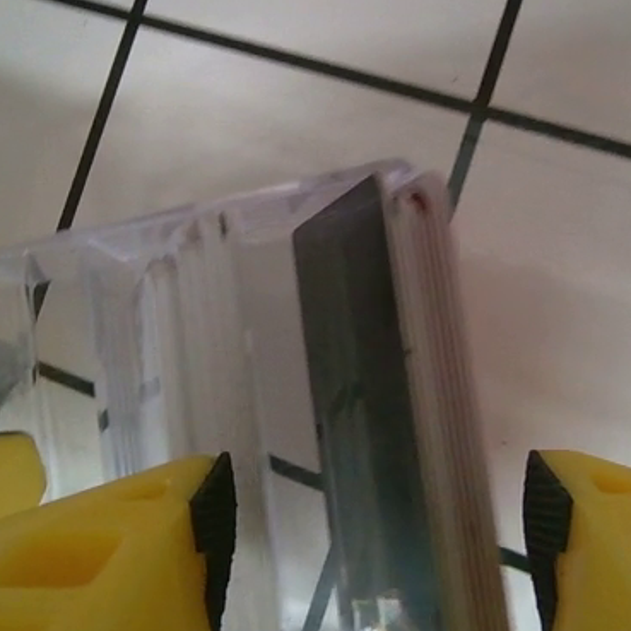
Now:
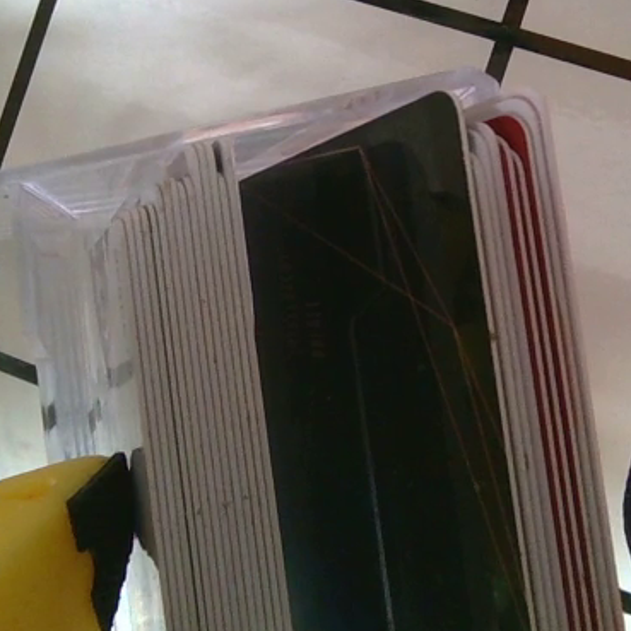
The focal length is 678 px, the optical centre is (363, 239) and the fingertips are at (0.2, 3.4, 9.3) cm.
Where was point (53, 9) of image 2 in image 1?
[115, 94]
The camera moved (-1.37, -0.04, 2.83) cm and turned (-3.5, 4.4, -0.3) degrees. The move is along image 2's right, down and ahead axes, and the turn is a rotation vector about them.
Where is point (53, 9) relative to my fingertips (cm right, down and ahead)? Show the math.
In image 1: (115, 94)
Lens distortion: small
Corrected for the turn = (115, 94) rotated by (3.5, -4.4, 0.3) degrees = (51, 43)
Parallax in y = 43 - 9 = 34 px
Pixels from centre = 43 - 239 = -196 px
Depth = (focal length * move down - pixels from centre * move ahead) / parallax = (678 * (-0.04) - (-196) * 2.83) / 34 = (-27.12 - (-554.68)) / 34 = 527.56 / 34 = 15.5 cm
Right of the camera = (x - centre x) * depth / focal length = (53 - 363) * 15.5 / 678 = -7.1 cm
Down from the camera = (y - centre y) * depth / focal length = (9 - 239) * 15.5 / 678 = -5.3 cm
From the fingertips = (right, down, depth) - fingertips = (-7.1, -5.3, 15.5) - (0.2, 3.4, 9.3) = (-7.3, -8.7, 6.2) cm
Between the fingers? no
